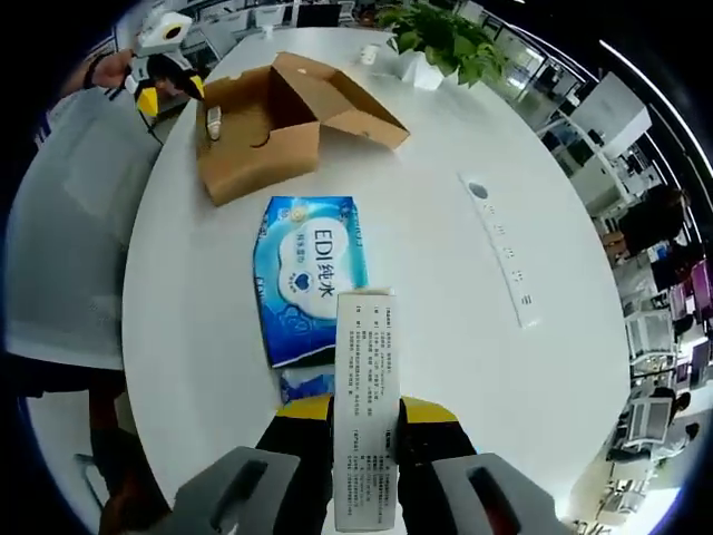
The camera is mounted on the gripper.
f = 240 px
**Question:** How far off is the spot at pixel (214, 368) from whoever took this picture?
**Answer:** 0.207 meters.

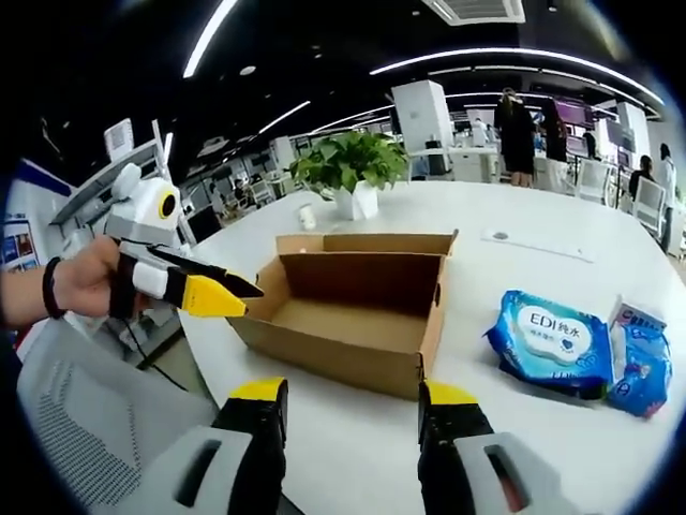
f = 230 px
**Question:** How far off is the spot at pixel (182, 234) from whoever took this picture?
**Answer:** 1.743 meters.

